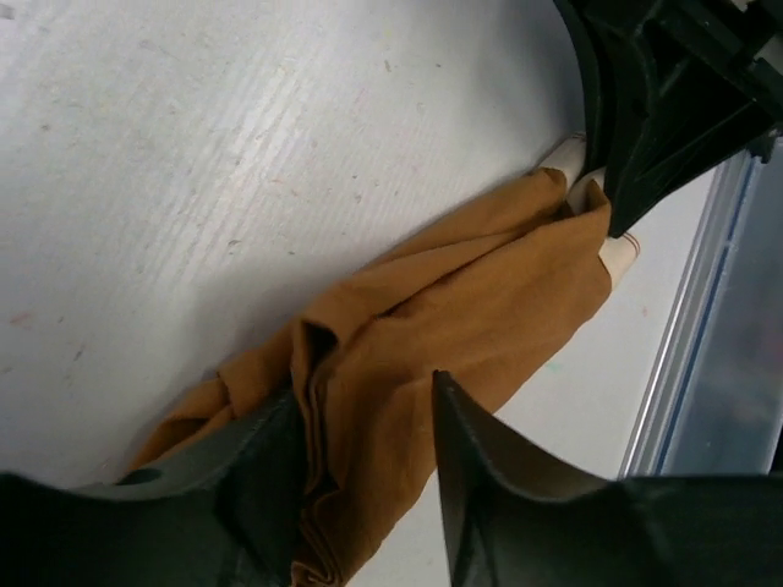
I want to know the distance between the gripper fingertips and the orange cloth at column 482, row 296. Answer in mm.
52 mm.

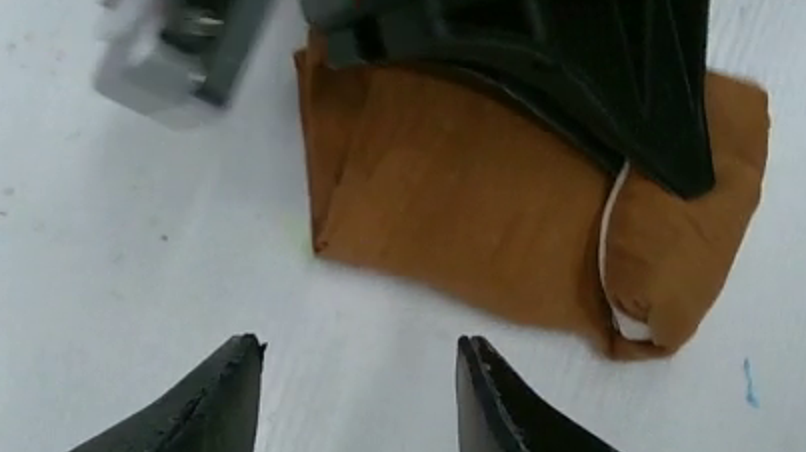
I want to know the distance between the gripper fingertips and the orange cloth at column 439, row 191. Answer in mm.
113 mm.

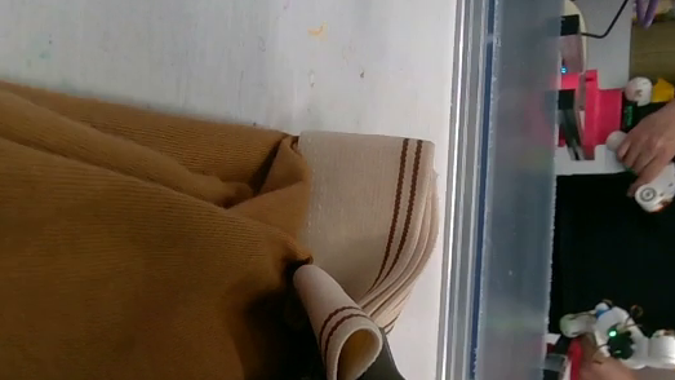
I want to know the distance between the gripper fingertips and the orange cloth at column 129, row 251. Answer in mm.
76 mm.

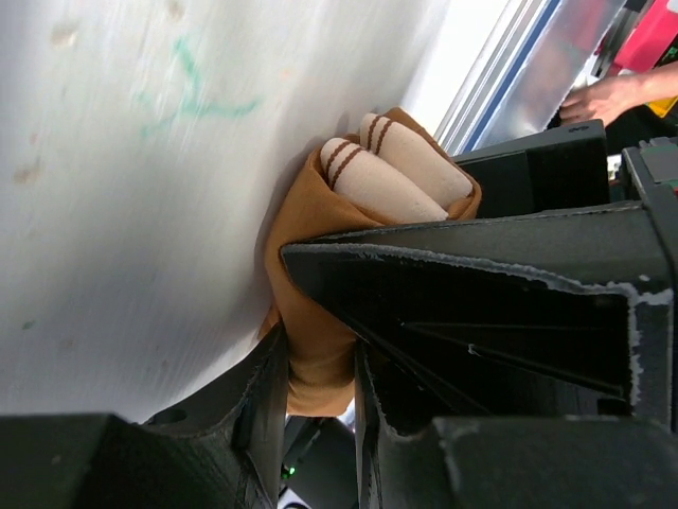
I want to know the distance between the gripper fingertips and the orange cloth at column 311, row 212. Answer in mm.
59 mm.

